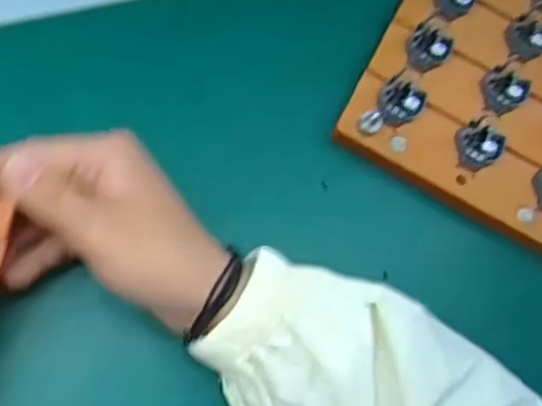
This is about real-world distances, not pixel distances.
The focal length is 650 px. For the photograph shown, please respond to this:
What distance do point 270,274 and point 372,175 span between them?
0.137 metres

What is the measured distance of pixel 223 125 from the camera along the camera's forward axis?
42.8cm

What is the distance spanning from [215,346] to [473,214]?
0.599 feet

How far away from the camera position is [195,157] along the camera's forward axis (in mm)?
437

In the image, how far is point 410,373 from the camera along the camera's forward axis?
0.277 meters

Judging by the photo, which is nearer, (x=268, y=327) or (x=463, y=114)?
(x=268, y=327)

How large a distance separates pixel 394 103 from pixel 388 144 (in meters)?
0.025

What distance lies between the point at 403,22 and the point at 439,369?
211 millimetres

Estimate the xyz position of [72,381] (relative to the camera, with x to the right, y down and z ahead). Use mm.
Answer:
(-99, 89, 316)

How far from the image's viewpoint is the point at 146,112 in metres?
0.432

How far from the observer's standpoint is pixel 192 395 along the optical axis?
1.035ft

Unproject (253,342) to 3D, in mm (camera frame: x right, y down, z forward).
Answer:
(-8, 60, 278)

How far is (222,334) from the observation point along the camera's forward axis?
281mm

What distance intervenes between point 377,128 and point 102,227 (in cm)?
16.9

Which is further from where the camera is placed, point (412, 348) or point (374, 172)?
point (374, 172)

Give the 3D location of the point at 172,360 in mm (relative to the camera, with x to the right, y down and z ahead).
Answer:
(-49, 79, 320)

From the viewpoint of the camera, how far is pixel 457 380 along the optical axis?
283 millimetres

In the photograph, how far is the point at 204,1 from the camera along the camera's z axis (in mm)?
407

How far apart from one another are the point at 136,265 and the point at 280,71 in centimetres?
18.9

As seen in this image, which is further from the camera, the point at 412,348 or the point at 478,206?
the point at 478,206

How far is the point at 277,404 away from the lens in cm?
28.0
